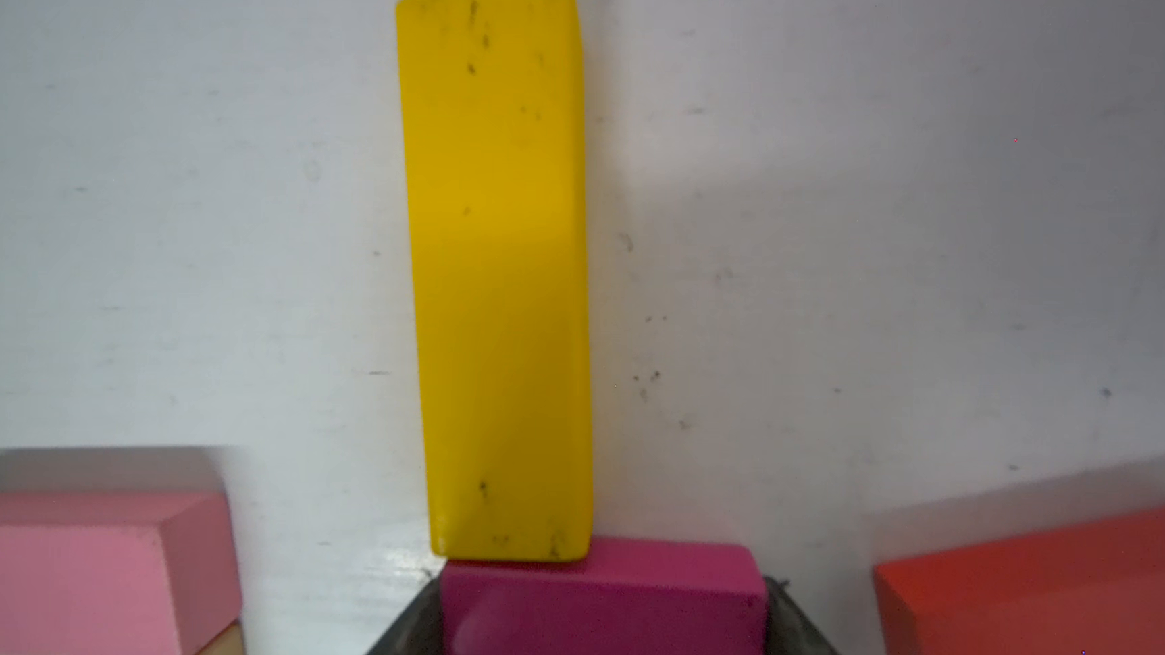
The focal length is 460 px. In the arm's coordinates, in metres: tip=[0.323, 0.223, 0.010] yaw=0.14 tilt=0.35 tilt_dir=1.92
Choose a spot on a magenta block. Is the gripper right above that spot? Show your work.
Magenta block: at (603, 633)
Going straight down, the gripper lands at: (612, 608)
Offset right in the image ≈ -0.001 m
Offset up in the image ≈ 0.004 m
Image right, in the arm's axes = (cos(yaw), sin(yaw)) = (cos(0.14), sin(0.14)) = (0.990, 0.140)
Image up, in the arm's axes = (-sin(yaw), cos(yaw)) = (-0.140, 0.990)
Move = offset right × image right + offset up × image up = -0.001 × (0.990, 0.140) + 0.004 × (-0.140, 0.990) = (-0.002, 0.004) m
Target = tip + move = (0.323, 0.223) + (-0.002, 0.004) = (0.321, 0.227) m
Distance to move = √((-0.002)² + 0.004²) = 0.004 m
Lined up (within 0.02 m)? 0.004 < 0.02, so yes
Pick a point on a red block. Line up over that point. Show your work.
Red block: at (1063, 616)
Going straight down, the gripper lands at: (612, 608)
Offset right in the image ≈ 0.076 m
Offset up in the image ≈ 0.010 m
Image right, in the arm's axes = (cos(yaw), sin(yaw)) = (cos(0.14), sin(0.14)) = (0.990, 0.140)
Image up, in the arm's axes = (-sin(yaw), cos(yaw)) = (-0.140, 0.990)
Move = offset right × image right + offset up × image up = 0.076 × (0.990, 0.140) + 0.010 × (-0.140, 0.990) = (0.074, 0.021) m
Target = tip + move = (0.323, 0.223) + (0.074, 0.021) = (0.397, 0.244) m
Distance to move = √(0.074² + 0.021²) = 0.077 m
Lined up before the move (within 0.02 m)? 0.077 ≥ 0.02, so no
